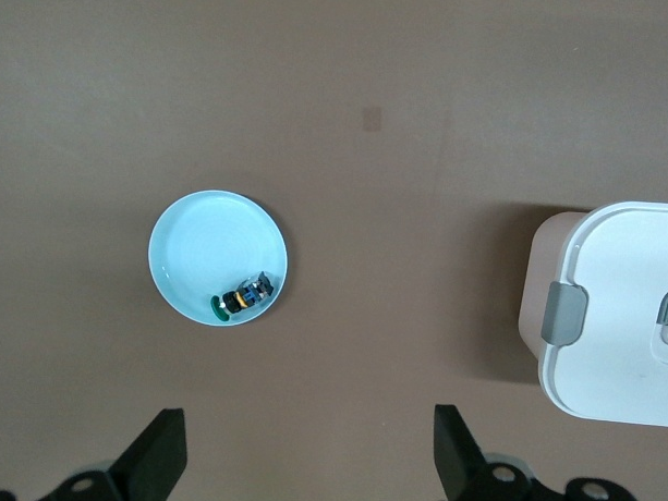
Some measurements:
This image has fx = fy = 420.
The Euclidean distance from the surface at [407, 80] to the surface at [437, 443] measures 48.1 cm.
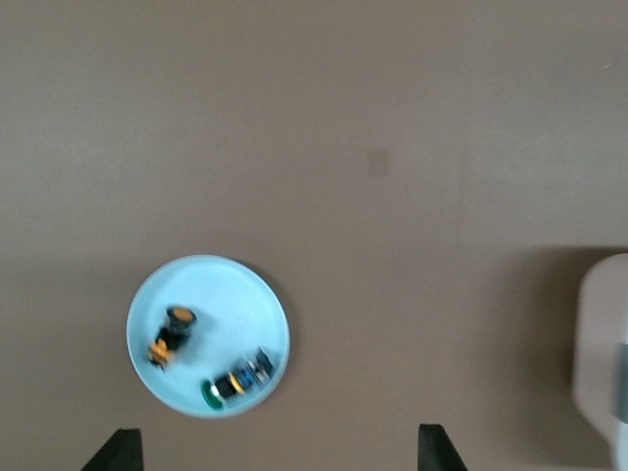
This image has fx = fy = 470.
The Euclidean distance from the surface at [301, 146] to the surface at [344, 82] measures 8.3 cm.
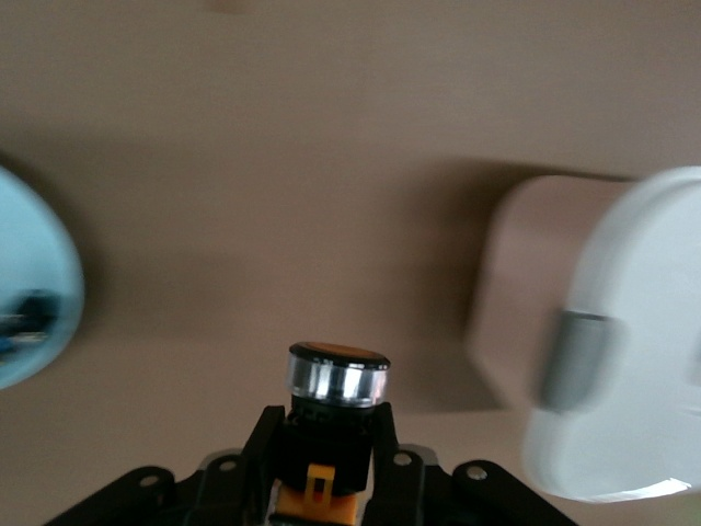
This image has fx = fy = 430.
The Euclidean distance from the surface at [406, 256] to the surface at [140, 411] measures 26.2 cm.
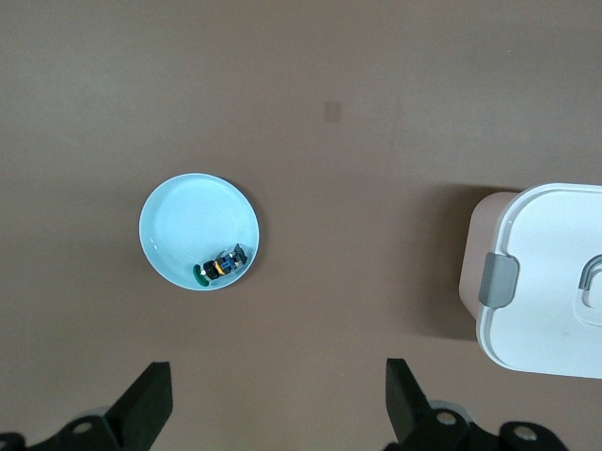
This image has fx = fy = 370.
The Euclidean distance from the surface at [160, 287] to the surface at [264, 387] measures 24.8 cm.
